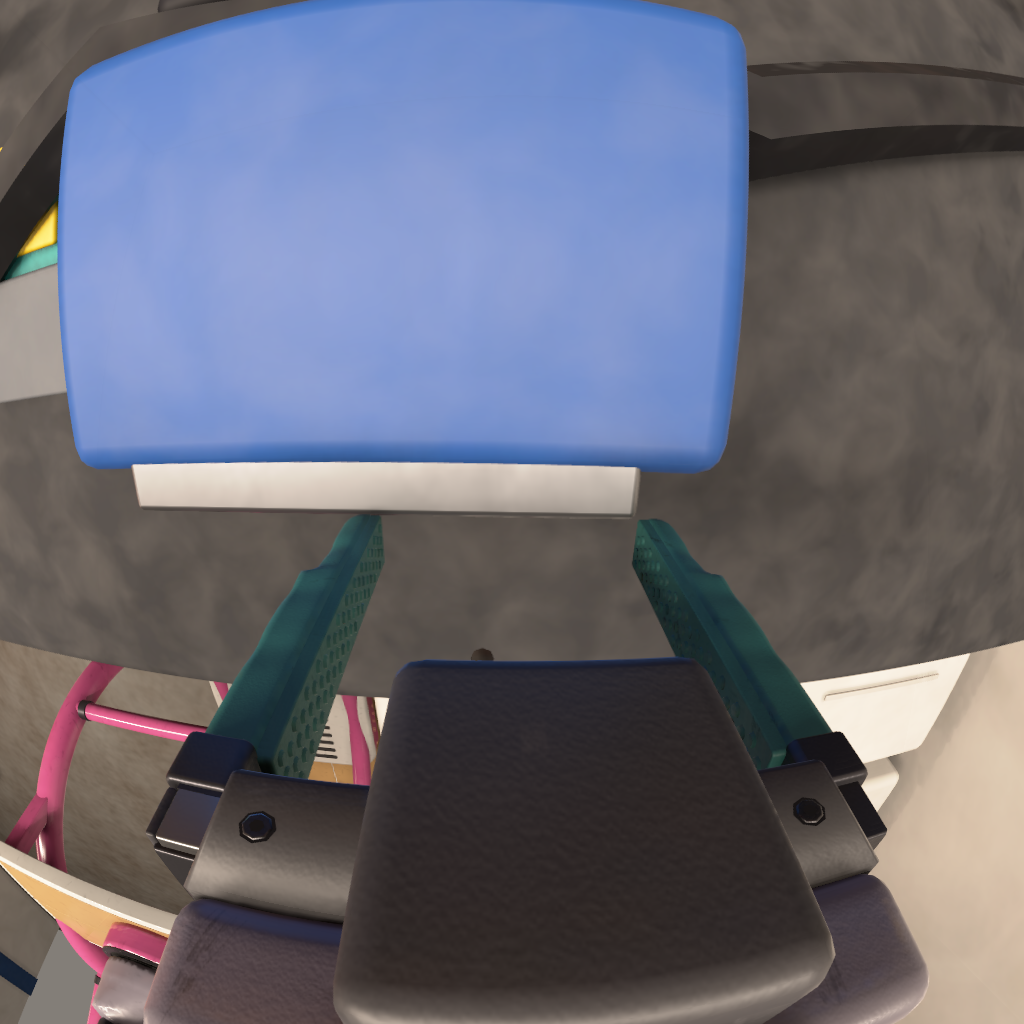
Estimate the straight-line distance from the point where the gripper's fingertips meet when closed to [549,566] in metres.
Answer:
0.131

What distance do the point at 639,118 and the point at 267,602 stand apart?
0.309 meters

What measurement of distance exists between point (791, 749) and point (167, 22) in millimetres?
330

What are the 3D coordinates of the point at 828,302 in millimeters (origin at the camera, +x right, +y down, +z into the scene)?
(175, -116, 241)

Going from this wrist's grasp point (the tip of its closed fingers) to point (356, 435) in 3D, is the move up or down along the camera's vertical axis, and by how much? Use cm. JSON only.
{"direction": "up", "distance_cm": 3.2}

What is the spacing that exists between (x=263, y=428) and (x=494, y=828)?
0.485ft

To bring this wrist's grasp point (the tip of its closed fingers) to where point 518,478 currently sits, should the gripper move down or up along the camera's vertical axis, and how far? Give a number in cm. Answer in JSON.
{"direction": "up", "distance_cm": 2.0}

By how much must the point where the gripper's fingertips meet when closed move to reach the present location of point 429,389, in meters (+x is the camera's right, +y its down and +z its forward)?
(-0.023, -0.044, -0.021)

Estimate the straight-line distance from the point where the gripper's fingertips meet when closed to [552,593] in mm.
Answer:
141

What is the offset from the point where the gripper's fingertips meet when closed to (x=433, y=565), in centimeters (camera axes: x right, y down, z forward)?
(-4.3, 2.1, 12.5)

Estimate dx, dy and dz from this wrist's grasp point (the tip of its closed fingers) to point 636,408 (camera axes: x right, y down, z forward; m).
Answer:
(0.037, -0.040, -0.017)

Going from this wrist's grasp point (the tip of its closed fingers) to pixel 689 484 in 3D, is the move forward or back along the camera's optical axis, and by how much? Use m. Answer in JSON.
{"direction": "forward", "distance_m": 0.111}

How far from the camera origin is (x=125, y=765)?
65.15 inches

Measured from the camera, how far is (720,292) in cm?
13.9

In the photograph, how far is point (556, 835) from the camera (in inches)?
1.22

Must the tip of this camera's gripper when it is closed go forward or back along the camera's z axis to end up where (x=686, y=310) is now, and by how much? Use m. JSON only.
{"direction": "back", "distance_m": 0.028}

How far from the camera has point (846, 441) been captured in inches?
10.71

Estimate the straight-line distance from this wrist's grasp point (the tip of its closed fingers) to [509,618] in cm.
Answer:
15.0

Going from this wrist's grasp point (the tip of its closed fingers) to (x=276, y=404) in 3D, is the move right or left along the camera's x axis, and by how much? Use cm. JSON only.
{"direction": "left", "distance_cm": 7.0}

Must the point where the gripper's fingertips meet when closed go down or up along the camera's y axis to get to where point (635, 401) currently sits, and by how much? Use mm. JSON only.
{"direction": "up", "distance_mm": 42}
